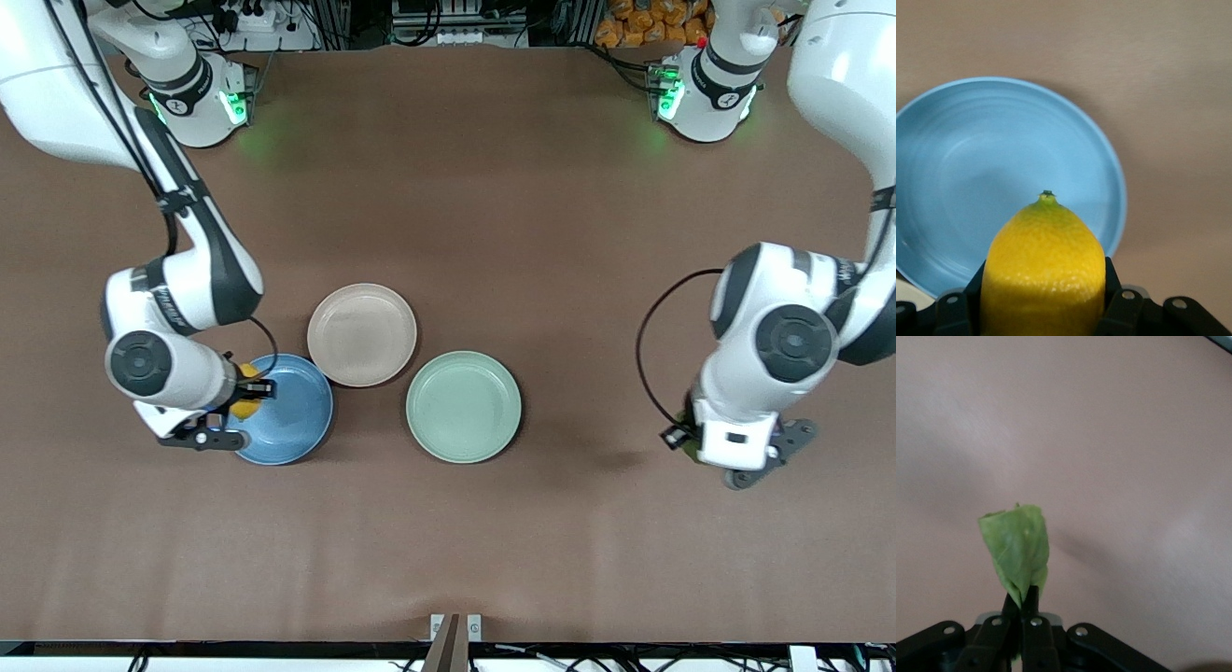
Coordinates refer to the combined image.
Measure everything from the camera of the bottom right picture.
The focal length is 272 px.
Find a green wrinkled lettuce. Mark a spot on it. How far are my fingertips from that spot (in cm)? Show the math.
Where the fingertips would meet: at (1023, 609), depth ≈ 16.4 cm
Green wrinkled lettuce: at (1017, 546), depth ≈ 14.2 cm
Ahead = object depth − fingertip depth = 14.2 − 16.4 = -2.2 cm
Right of the fingertips ≈ -0.2 cm
Down from the fingertips ≈ -4.2 cm
Distance = √(ahead² + right² + down²) = √((-2.2)² + (-0.2)² + (-4.2)²) = 4.7 cm
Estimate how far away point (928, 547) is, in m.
0.34
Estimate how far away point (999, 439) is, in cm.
32.4
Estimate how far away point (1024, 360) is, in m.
0.32
